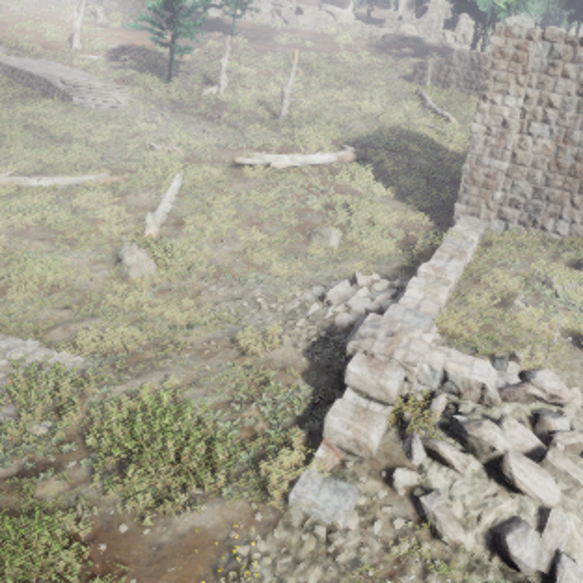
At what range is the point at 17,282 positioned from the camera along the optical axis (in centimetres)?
1528

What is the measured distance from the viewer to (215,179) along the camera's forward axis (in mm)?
21511

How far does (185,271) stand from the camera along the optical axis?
52.4 ft

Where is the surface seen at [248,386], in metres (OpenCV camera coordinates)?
(-0.69, 1.62, 11.26)

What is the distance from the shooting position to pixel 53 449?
9837 millimetres

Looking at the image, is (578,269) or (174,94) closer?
(578,269)

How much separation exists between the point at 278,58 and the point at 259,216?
2913cm

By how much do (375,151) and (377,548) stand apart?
18.8m

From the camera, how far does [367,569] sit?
8084 mm

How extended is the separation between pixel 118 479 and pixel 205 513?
1362 mm

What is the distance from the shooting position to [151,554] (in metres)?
8.35

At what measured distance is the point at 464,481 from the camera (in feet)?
29.1

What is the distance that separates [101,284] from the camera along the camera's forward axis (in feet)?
50.6

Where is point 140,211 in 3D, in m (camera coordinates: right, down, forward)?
(-4.48, -2.56, 18.87)

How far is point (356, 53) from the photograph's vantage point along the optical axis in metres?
46.5

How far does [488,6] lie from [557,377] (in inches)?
1528

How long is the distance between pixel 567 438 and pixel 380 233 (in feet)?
33.8

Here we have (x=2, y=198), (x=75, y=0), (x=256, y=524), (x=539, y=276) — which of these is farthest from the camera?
(x=75, y=0)

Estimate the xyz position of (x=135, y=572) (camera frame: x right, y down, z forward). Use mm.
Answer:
(-1798, 3305, 8133)

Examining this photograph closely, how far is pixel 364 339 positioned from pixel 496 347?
323cm

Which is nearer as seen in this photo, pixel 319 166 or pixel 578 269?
pixel 578 269

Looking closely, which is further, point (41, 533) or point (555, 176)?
point (555, 176)

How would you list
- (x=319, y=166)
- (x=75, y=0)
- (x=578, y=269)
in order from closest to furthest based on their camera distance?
(x=578, y=269), (x=319, y=166), (x=75, y=0)
